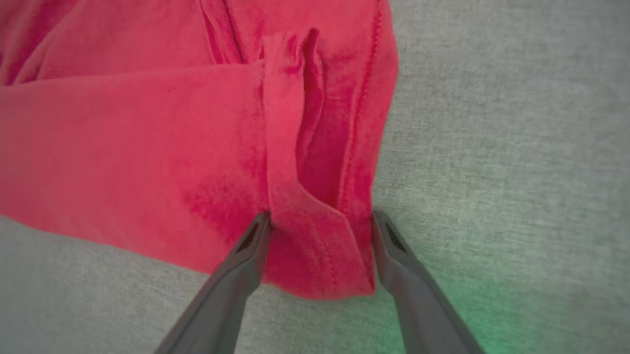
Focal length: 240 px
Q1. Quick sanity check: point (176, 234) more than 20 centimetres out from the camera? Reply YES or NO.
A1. NO

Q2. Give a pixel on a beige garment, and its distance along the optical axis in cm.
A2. Not in this picture

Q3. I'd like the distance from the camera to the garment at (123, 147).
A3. 12.6 centimetres

